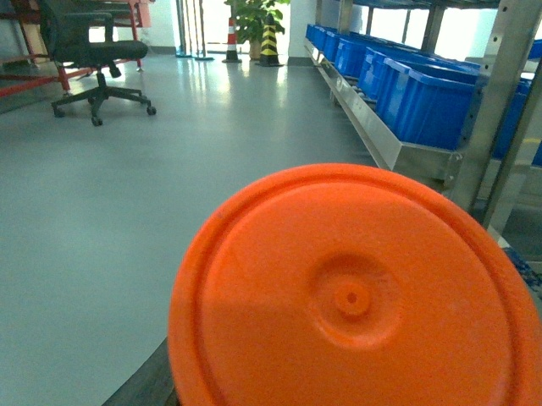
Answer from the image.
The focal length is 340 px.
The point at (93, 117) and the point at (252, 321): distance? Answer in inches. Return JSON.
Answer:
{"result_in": 91.8}
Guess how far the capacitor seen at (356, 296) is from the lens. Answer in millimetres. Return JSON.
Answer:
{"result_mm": 73}
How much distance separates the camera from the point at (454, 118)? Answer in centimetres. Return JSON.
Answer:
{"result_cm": 80.3}
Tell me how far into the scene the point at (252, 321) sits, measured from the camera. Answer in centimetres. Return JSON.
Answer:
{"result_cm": 7.3}
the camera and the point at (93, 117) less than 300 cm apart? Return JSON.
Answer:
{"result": true}
